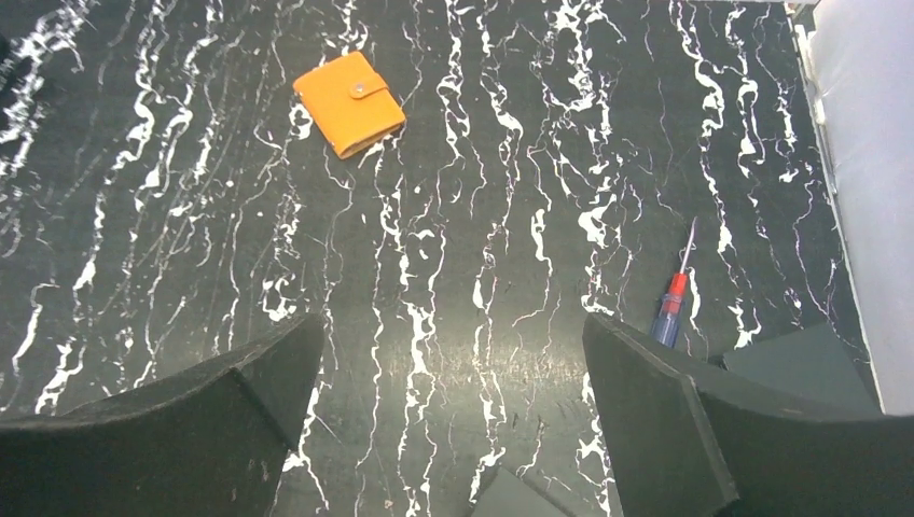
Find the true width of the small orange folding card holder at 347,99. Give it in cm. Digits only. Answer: 8.2
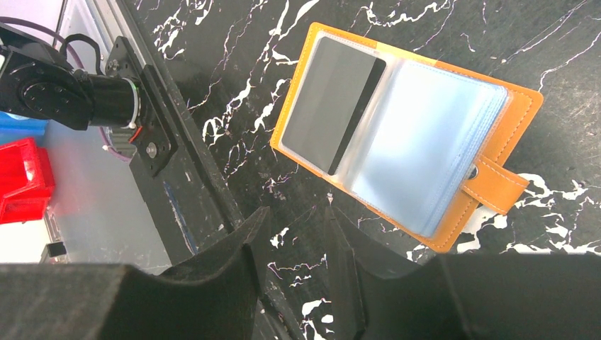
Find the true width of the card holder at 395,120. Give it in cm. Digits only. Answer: 10.1
